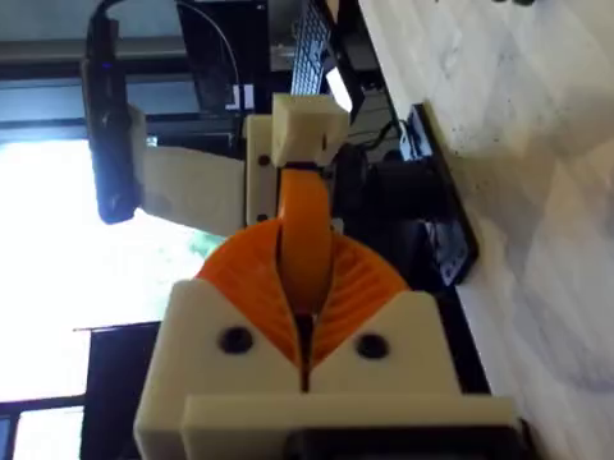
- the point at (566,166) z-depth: 29.5 cm.
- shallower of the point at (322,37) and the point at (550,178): The point at (550,178).
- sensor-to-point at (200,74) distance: 164.2 cm.
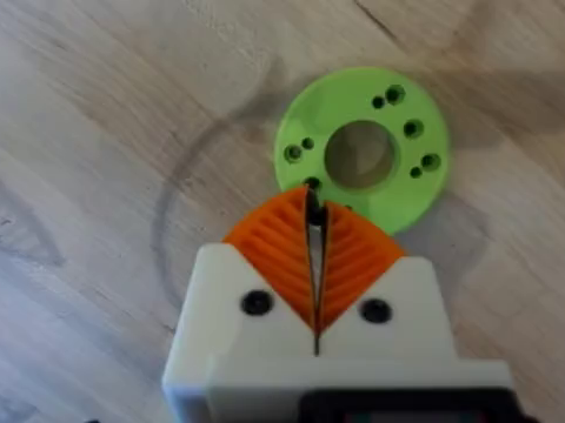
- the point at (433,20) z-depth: 21.6 cm.
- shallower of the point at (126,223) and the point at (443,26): The point at (443,26).
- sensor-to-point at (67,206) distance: 25.3 cm.
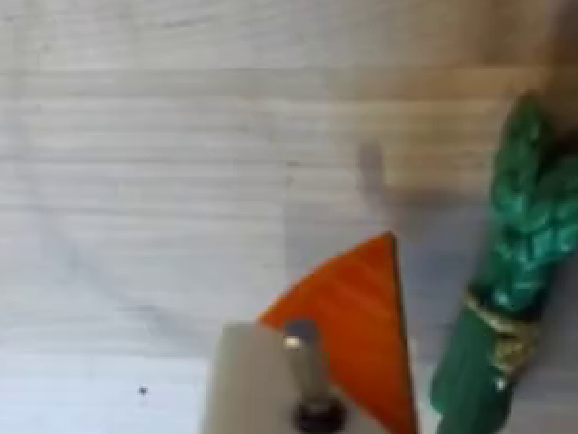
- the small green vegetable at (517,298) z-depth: 17.6 cm.
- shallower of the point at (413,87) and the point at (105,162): The point at (413,87).
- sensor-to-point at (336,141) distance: 19.8 cm.
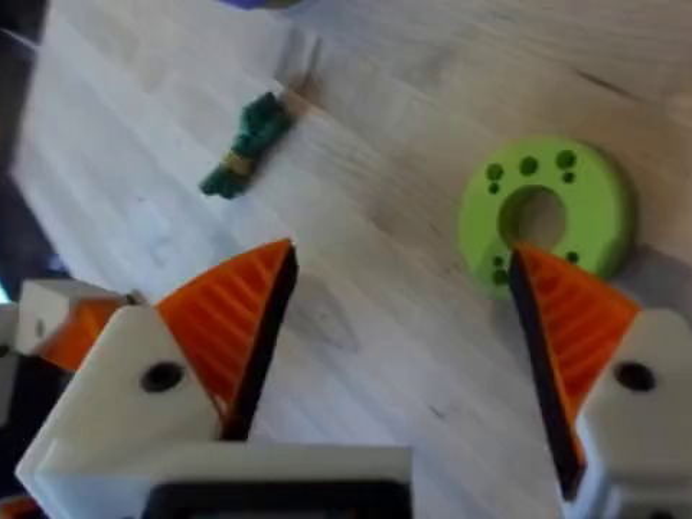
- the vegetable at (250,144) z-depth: 43.4 cm.
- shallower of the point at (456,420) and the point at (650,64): The point at (650,64).
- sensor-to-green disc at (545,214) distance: 28.2 cm.
